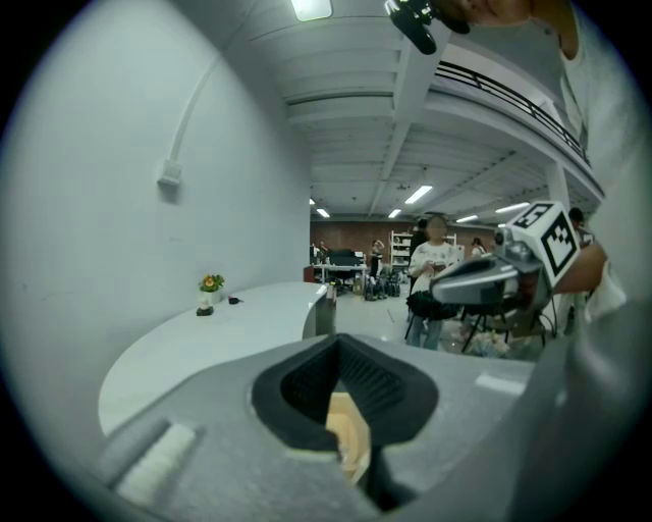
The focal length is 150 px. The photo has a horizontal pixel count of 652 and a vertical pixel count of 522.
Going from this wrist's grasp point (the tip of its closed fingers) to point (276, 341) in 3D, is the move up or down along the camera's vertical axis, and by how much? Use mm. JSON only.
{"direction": "down", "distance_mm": 205}

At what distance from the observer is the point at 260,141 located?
938mm

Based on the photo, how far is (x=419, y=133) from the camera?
152.3cm

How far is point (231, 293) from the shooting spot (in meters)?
0.808

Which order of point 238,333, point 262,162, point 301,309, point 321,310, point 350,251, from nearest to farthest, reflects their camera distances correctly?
point 238,333 → point 301,309 → point 262,162 → point 321,310 → point 350,251

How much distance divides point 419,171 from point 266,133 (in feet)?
9.337

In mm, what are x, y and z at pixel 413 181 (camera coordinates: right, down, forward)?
(1886, -1741, 3021)

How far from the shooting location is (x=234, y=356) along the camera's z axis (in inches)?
13.12

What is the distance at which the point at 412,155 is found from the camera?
2.061 m

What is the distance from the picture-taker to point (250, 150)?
2.809ft

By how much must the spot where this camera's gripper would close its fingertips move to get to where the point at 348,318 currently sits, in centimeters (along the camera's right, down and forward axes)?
(32.9, 100.1, 247.5)

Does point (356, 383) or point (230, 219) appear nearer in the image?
point (356, 383)

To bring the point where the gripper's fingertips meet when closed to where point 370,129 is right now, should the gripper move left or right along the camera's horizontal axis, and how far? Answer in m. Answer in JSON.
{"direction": "right", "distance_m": 0.525}

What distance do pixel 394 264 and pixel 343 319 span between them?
333.6cm

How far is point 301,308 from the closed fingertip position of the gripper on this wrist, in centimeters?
62.7

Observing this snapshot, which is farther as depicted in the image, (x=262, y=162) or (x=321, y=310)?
(x=321, y=310)

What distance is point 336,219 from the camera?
188.62 inches

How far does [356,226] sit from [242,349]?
4700 mm

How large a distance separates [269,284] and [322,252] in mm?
3242

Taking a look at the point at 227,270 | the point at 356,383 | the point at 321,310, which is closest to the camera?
the point at 356,383

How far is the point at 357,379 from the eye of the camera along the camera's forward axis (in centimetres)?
8.3

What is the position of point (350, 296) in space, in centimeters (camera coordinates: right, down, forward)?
(53.3, 94.2, 377.0)

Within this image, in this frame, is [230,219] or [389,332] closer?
[230,219]

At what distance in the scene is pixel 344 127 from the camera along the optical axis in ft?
5.390

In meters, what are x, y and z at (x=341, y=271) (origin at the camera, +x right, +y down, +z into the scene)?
(0.326, 0.351, 4.122)

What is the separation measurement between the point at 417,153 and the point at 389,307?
2.914m

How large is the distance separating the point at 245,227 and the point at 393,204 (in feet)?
15.241
